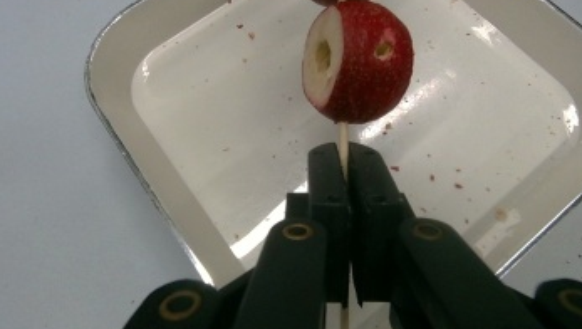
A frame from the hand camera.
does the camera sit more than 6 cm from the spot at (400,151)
Yes.
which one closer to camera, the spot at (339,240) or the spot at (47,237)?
The spot at (339,240).
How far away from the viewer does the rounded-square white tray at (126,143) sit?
About 12.1 cm.
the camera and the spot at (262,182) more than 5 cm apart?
Yes.
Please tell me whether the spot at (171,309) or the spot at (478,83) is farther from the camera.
The spot at (478,83).
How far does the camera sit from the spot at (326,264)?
About 6.4 cm.
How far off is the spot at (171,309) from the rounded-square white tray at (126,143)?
About 7.9 cm.
